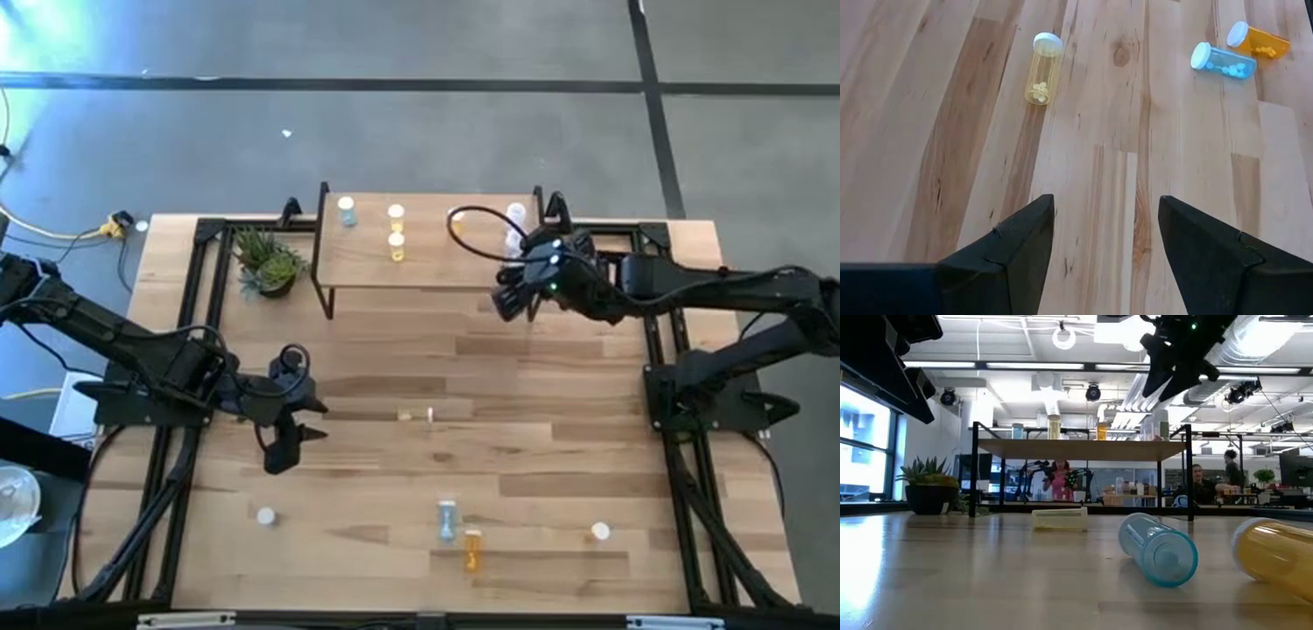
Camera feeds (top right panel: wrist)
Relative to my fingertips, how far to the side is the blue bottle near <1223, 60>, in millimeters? 131 mm to the right
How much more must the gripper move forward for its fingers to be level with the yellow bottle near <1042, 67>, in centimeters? 18.7 cm
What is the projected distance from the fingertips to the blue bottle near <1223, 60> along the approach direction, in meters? 0.215 m
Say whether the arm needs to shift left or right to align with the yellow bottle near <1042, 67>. left
